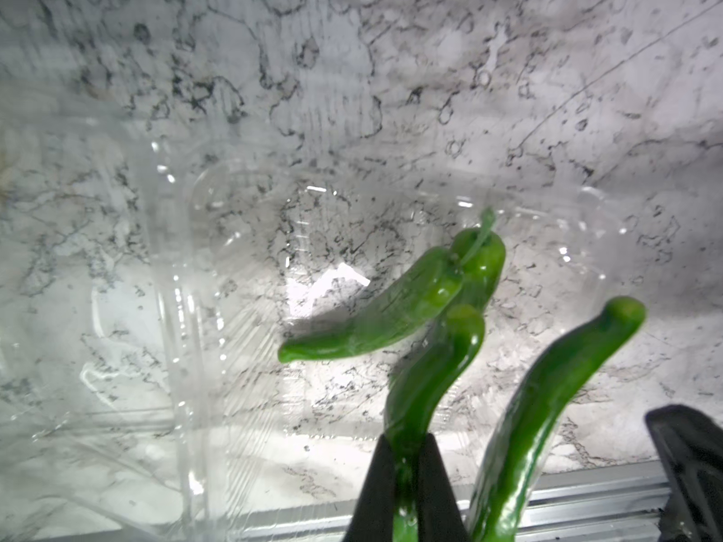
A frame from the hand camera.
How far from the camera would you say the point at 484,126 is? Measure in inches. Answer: The depth is 4.7 inches.
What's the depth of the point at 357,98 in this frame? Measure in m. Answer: Depth: 0.119 meters.
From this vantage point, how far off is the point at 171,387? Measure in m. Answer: Looks like 0.170 meters.
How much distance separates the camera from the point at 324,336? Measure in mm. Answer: I'd say 154 millimeters.
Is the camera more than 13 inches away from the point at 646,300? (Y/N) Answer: N
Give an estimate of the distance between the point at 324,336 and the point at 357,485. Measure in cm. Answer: My estimate is 11.1 centimeters.
